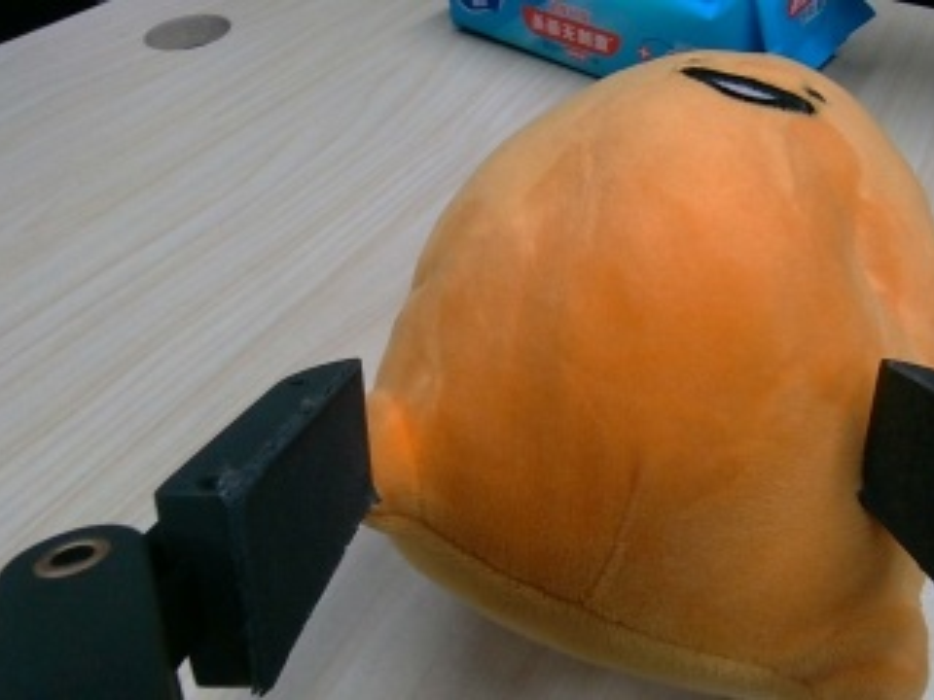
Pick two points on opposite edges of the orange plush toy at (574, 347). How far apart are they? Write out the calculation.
True span: about 7.7 cm
Endpoints: (399, 320), (872, 395)
Span in pixels = sqrt((872 - 399)^2 + (395 - 320)^2) = 479 px
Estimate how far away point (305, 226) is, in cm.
26.1
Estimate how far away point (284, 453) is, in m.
0.071
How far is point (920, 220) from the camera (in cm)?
10.9
